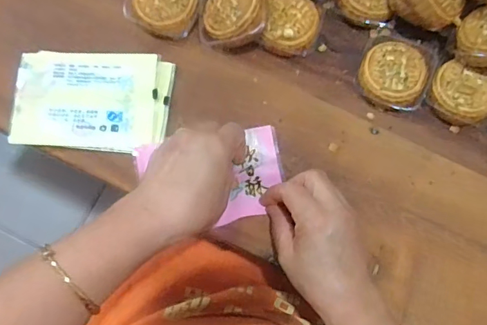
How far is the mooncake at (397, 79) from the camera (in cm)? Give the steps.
Edges: (357, 75), (429, 75)
Real size ≈ 7.5 cm
Apparent size = 429 − 357 = 72 px
Focal length ≈ 450 px
Depth = focal length × real size / apparent size = 450 × 7.5 / 72 = 46.9 cm
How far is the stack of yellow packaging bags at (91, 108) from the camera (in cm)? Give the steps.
Edges: (14, 90), (170, 104)
Real size ≈ 16.1 cm
Apparent size = √((170 − 14)² + (104 − 90)²) = 157 px
Depth = focal length × real size / apparent size = 450 × 16.1 / 157 = 46.1 cm
